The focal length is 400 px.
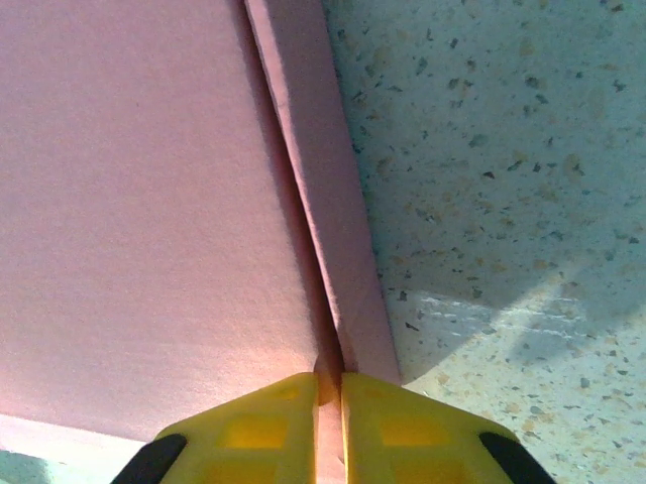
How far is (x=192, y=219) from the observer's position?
0.300ft

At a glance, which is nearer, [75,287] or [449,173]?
[449,173]

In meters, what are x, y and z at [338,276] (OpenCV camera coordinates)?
(0.003, 0.007, 0.090)

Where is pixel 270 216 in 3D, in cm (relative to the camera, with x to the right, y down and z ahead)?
(-1.1, -0.6, 8.3)

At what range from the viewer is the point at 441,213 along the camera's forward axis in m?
0.097

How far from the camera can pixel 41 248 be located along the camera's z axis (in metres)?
0.118

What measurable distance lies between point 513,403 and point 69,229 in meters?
0.134

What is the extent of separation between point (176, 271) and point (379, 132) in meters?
0.061

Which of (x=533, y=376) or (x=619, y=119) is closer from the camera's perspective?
(x=619, y=119)

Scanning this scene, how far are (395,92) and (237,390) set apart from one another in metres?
0.088

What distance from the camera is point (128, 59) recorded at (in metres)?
0.079

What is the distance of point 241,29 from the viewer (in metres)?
0.070

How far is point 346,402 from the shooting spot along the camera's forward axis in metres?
0.075

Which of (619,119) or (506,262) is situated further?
(506,262)

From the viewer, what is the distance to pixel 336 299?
8.8 cm

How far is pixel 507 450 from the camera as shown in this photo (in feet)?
0.193

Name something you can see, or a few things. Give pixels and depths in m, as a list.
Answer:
- box (131, 202): 0.096 m

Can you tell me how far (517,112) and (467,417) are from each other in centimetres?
6.2
